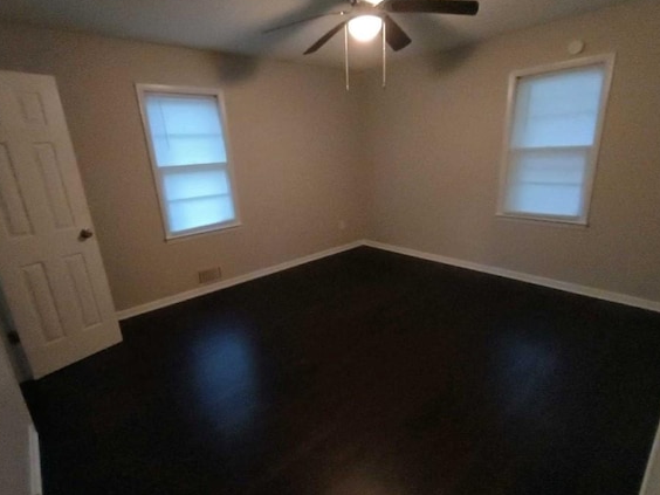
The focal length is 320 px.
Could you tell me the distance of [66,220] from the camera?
2.38 m

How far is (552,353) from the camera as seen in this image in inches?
90.5

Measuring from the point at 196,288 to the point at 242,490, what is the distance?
2484 millimetres

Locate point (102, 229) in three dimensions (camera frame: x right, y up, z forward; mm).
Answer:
(-2077, 155, 2943)

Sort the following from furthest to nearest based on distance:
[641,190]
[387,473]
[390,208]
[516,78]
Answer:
[390,208], [516,78], [641,190], [387,473]

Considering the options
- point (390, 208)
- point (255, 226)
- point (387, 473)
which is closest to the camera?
point (387, 473)

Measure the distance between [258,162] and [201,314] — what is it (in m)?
1.84

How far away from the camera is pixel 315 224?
4570 mm

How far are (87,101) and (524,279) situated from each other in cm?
453

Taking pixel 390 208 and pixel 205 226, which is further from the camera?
pixel 390 208

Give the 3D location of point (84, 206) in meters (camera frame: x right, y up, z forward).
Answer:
(-1.86, 0.31, 2.46)

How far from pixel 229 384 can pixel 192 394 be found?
0.24 meters

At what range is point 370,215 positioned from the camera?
198 inches

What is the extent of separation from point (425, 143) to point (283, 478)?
3775 millimetres

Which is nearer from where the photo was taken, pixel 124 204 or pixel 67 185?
pixel 67 185

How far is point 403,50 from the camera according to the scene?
3665 millimetres

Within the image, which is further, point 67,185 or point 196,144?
point 196,144

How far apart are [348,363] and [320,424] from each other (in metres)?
0.56

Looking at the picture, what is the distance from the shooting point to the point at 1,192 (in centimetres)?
210

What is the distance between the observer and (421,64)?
152 inches

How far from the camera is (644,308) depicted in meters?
2.81

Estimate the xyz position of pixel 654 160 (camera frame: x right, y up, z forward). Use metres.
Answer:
(2.60, 0.69, 2.62)

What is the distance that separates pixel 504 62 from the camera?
10.7ft
